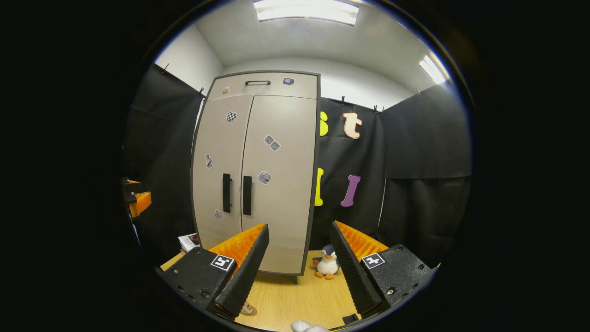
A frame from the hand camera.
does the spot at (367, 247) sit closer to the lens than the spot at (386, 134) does Yes
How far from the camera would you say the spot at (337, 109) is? The depth is 96.5cm.
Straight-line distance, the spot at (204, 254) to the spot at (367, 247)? ~12.6cm
